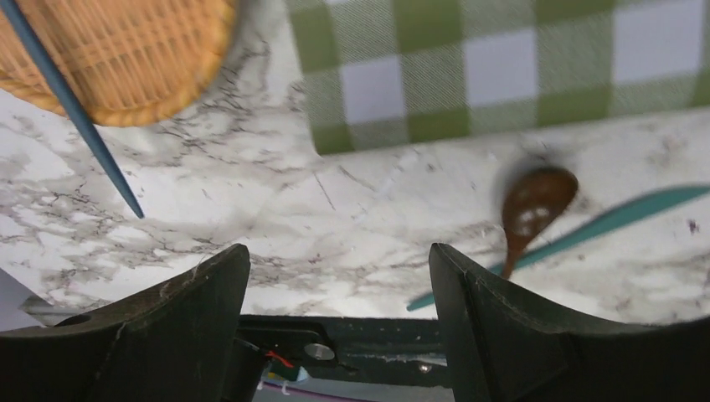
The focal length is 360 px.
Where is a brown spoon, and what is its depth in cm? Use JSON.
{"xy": [541, 194], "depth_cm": 17.1}
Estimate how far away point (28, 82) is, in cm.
17.9
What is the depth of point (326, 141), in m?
0.16
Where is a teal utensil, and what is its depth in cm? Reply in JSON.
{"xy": [661, 200], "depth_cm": 17.9}
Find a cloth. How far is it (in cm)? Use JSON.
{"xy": [427, 70], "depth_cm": 14.3}
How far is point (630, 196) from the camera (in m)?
0.18
